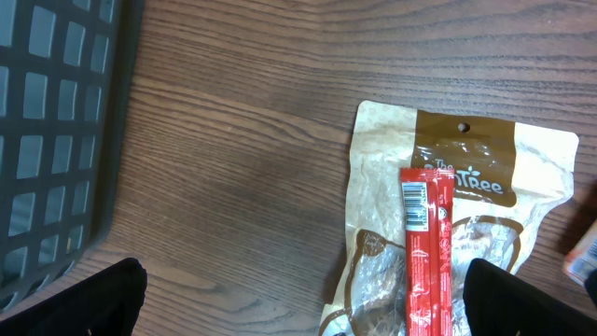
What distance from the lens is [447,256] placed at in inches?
7.97

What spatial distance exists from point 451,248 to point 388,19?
174 millimetres

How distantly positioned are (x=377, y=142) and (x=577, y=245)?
6.48 inches

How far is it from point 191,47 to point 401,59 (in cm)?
17.5

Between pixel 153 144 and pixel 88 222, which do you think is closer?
pixel 88 222

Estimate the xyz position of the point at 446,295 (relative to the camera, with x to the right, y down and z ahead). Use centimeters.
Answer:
(9.9, 8.6, 20.4)

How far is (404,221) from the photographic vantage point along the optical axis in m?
0.216

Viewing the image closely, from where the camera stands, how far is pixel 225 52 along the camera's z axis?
25.6 centimetres

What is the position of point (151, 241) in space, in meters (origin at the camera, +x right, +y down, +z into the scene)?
(-0.139, 0.068, 0.282)

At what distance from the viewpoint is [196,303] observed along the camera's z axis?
0.280 m

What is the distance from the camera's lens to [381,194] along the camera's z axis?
0.721 ft

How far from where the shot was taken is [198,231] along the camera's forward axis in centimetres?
27.3

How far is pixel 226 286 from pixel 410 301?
158 millimetres

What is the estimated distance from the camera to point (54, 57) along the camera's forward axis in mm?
180

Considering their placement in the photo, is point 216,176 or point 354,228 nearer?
point 354,228

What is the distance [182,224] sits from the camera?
275mm

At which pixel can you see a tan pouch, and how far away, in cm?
(381, 177), 21.8 cm

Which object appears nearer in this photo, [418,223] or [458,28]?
[418,223]
